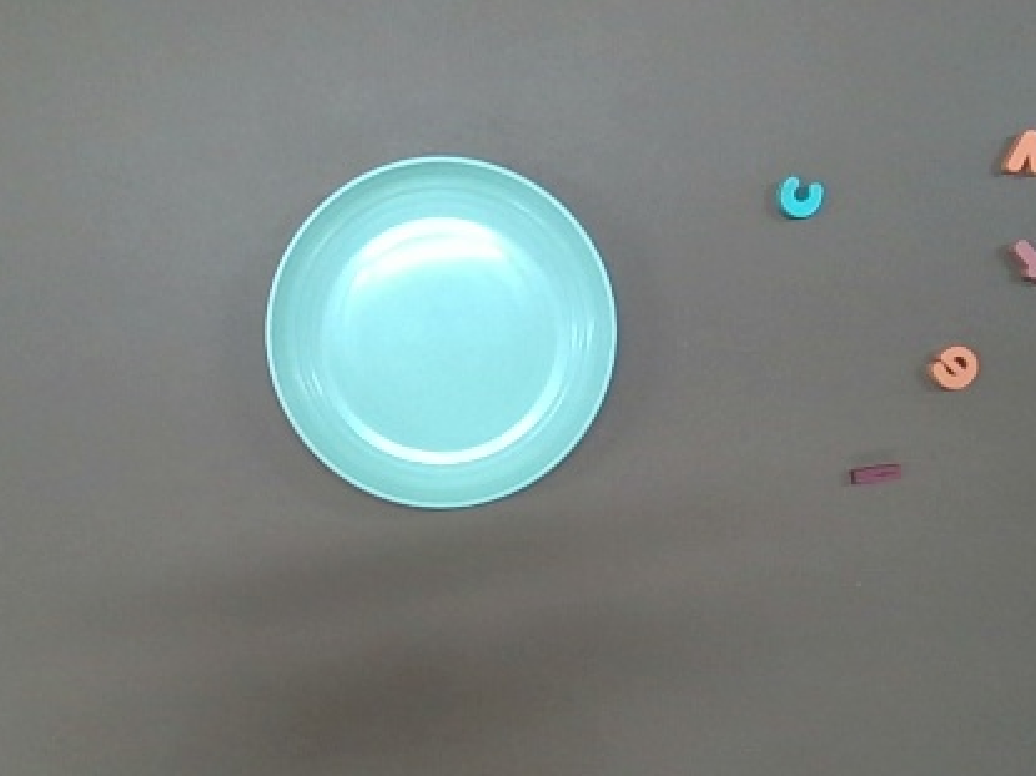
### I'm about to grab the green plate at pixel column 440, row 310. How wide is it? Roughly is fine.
about 20 centimetres

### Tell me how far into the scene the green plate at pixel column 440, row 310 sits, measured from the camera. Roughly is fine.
about 56 centimetres

